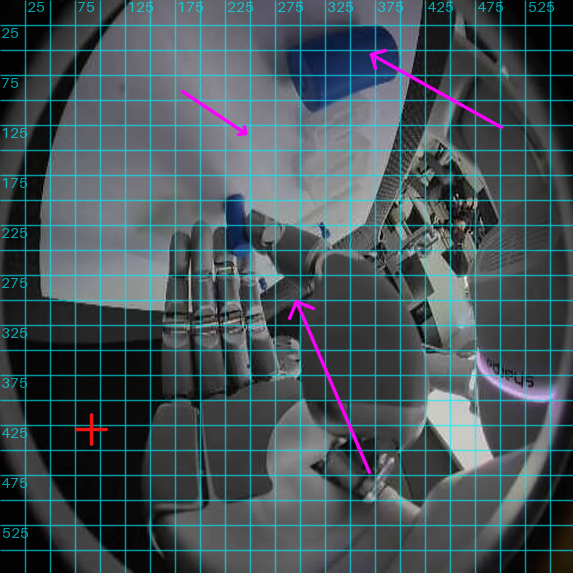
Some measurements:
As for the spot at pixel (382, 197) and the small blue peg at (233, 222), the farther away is the spot at pixel (382, 197).
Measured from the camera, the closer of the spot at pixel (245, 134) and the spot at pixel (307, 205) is the spot at pixel (245, 134).
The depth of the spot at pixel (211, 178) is 10 cm.
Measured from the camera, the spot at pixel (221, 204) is 12 cm away.
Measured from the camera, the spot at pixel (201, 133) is 7 cm away.
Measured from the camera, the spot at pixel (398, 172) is 22 cm away.
